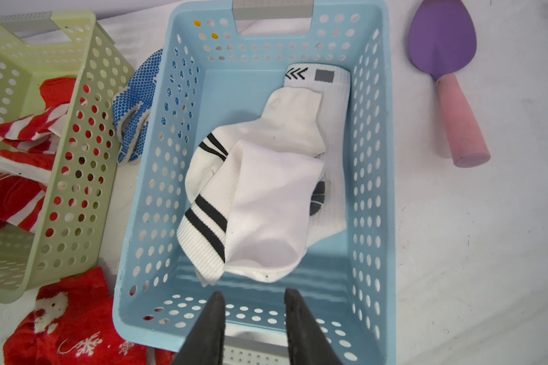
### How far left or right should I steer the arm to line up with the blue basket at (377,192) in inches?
4.0 inches right

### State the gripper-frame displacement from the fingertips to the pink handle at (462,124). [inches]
8.1 inches right; 1.5 inches up; 6.0 inches forward

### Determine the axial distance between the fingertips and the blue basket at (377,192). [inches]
roughly 3.6 inches

